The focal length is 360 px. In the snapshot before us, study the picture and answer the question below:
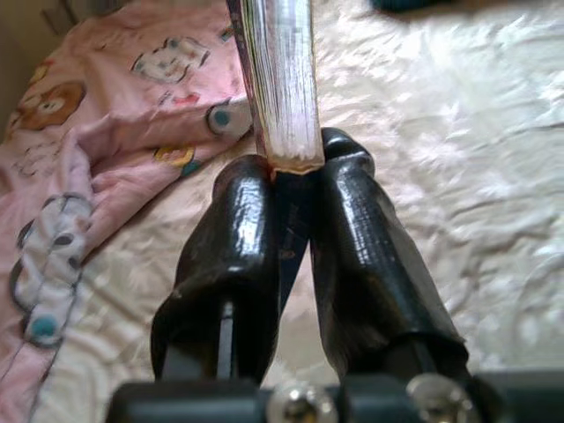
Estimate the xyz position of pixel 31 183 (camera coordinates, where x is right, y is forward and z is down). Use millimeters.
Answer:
(-430, 605, -44)

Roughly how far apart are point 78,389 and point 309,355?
0.264 metres

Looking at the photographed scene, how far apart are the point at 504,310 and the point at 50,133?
0.848 meters

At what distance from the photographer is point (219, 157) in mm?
627

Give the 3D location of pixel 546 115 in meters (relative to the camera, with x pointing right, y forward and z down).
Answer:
(0.455, 0.586, -0.159)

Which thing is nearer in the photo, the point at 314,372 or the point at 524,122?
the point at 314,372

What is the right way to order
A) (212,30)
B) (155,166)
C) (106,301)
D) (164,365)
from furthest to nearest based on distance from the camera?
(212,30) → (155,166) → (106,301) → (164,365)

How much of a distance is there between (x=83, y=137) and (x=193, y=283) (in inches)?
23.21

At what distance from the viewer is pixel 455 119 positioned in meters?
0.615

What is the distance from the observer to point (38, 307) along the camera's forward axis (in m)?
0.432

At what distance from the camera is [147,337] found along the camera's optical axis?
1.393 ft

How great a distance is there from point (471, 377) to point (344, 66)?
31.65 inches

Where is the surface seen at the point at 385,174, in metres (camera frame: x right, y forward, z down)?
(0.168, 0.552, -0.054)

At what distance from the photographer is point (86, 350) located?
1.389 ft

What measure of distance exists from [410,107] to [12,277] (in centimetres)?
68.0

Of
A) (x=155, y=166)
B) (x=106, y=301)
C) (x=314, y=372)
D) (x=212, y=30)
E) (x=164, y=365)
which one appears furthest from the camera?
(x=212, y=30)

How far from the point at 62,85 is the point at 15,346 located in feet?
2.216

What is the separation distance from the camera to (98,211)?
526mm

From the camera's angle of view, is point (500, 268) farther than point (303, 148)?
Yes

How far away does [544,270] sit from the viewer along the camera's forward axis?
16.29 inches

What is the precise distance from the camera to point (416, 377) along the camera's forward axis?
0.062 m

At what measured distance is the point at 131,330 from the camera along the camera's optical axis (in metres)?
0.433

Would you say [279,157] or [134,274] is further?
[134,274]
